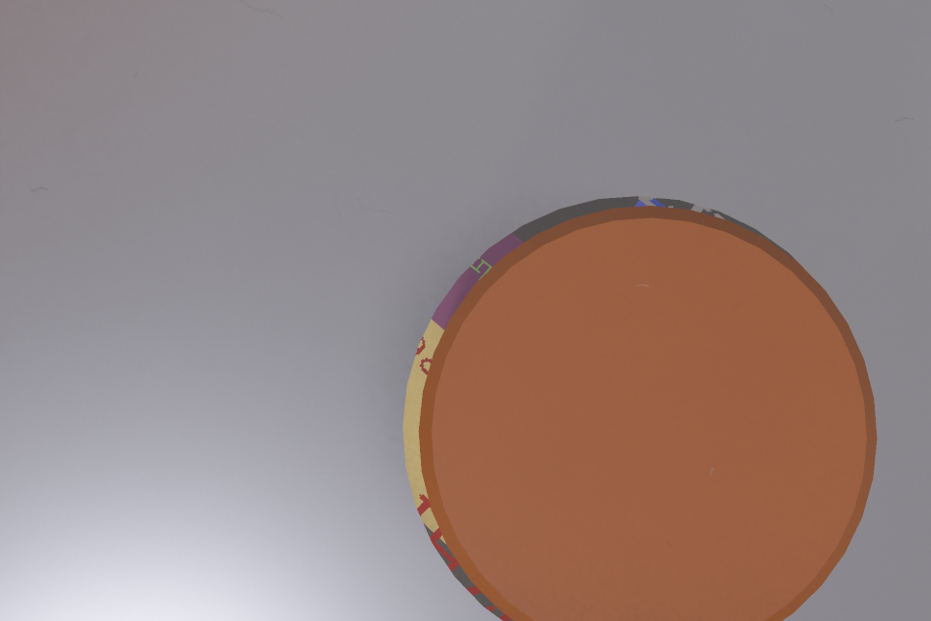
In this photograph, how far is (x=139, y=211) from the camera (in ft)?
1.306

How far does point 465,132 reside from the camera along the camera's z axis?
399 millimetres

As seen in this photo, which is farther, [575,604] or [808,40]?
[808,40]

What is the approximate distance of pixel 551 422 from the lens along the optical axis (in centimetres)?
26.9

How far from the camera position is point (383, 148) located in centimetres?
39.8

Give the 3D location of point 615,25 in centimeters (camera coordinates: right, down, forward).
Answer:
(3.4, -6.4, 39.9)

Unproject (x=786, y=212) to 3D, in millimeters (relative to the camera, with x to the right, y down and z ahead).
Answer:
(72, -22, 398)

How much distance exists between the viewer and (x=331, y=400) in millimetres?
397

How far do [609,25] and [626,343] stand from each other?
0.484 feet

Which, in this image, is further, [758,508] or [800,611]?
[800,611]

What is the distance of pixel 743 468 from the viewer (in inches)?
10.57

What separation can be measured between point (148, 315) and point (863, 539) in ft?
0.548

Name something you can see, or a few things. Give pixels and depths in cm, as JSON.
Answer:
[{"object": "jar", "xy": [639, 421], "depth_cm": 26.9}]

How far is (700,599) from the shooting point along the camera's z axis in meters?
0.268

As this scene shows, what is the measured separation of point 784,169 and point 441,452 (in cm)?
15.9

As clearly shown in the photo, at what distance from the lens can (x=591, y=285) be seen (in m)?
0.269
